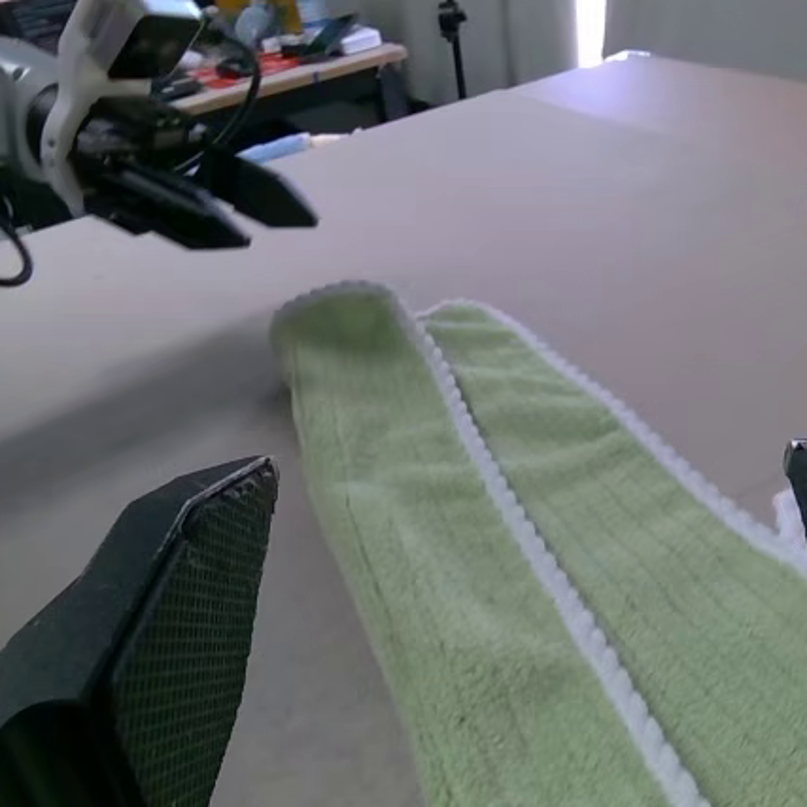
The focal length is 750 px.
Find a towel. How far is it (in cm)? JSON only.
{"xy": [609, 658], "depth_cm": 22.1}
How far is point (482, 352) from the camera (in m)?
0.39
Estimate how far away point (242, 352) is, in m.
0.41
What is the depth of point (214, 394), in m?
0.38
